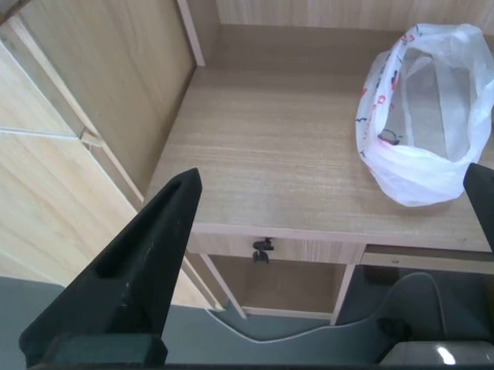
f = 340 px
Set the gripper width for the bag: how wide is it? Roughly is fine. -> 19 cm.
How far does the bag lie from the point of view of this shot? Roughly is fine. -> 60 cm.
